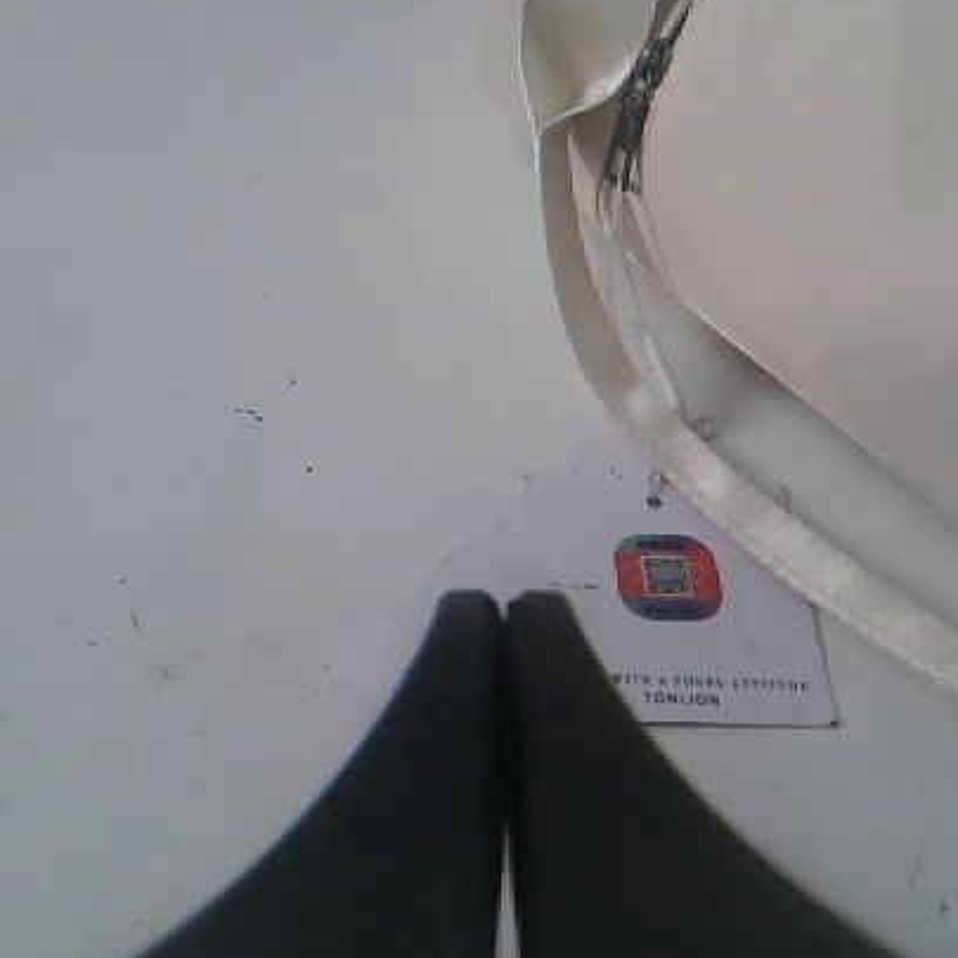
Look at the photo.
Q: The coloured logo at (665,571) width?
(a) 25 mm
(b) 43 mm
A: a
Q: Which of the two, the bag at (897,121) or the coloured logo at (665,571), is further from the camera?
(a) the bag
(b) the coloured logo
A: b
